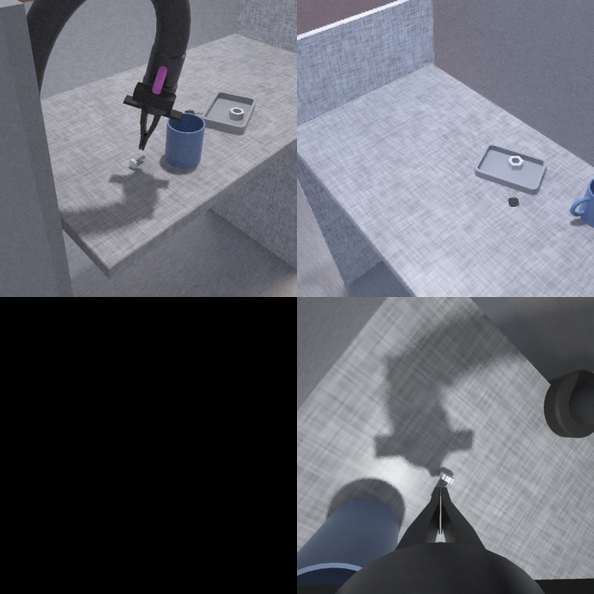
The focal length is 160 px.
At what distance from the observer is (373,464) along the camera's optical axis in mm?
170

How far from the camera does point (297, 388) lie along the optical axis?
2.964 feet

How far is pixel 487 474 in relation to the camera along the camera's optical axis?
8.06 inches

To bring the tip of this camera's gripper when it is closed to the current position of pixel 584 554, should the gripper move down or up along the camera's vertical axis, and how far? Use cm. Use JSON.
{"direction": "down", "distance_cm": 13.6}

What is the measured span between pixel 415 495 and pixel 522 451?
0.152 meters

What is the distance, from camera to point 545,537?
23.9 centimetres

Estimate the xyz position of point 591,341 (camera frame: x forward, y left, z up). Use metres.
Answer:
(0.206, -0.192, 0.137)

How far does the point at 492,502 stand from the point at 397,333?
0.230 m

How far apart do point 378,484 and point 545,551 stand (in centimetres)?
26.6

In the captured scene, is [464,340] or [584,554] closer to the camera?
[464,340]

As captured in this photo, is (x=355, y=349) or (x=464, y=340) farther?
(x=464, y=340)

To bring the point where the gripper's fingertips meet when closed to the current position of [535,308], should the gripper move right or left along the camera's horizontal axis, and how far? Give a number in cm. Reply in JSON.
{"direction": "right", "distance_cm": 12.6}

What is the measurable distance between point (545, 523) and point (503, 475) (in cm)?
10.9

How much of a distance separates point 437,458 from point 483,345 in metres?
0.146

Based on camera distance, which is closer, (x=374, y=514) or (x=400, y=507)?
(x=374, y=514)

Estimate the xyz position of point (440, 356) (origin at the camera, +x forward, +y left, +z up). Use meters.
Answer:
(0.177, 0.006, 0.100)

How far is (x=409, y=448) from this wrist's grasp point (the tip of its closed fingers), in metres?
0.069

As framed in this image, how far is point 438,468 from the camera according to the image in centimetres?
18.8

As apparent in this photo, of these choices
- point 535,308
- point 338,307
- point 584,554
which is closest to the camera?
point 535,308

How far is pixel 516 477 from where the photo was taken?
21.6 centimetres

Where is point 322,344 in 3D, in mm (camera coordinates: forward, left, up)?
(913, 719, 589)

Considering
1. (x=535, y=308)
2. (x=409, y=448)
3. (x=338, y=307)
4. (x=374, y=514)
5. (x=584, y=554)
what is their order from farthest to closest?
(x=338, y=307) > (x=584, y=554) > (x=535, y=308) > (x=409, y=448) > (x=374, y=514)

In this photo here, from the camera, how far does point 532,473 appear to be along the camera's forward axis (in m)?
0.222

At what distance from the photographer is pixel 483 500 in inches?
8.13

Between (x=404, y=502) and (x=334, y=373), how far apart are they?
153 millimetres

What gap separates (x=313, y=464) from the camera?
157mm

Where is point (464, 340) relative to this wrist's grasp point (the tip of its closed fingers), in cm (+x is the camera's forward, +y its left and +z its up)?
(4.4, -2.7, 16.8)
